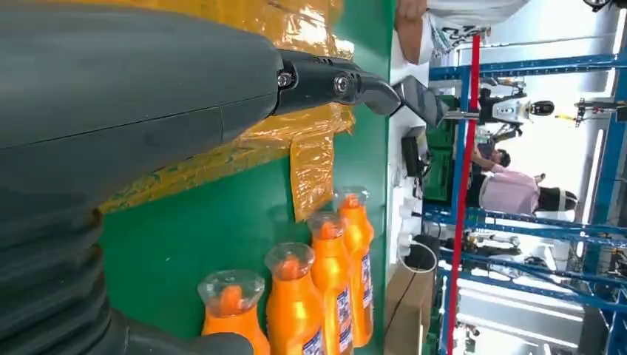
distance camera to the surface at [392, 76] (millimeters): 867
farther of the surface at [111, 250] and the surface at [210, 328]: surface at [210, 328]
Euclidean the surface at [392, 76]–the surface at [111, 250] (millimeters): 796
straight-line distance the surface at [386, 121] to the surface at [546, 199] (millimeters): 1973
